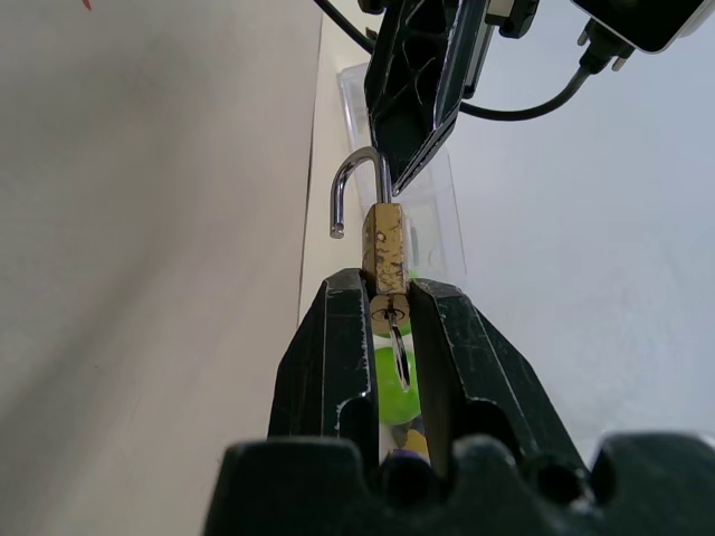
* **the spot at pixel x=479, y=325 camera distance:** 2.9 in
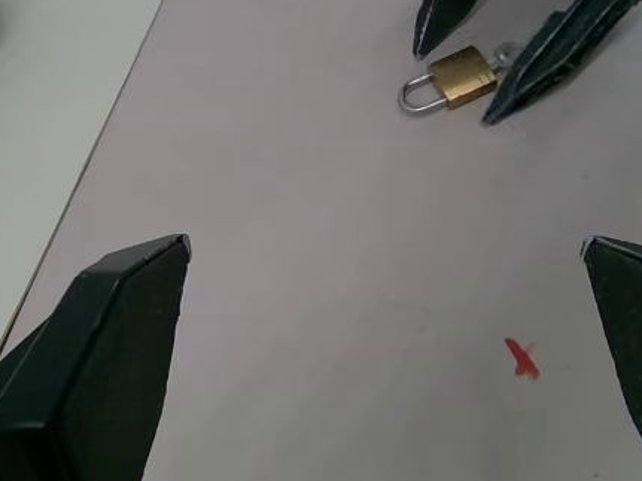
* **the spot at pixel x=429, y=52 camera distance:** 9.7 in
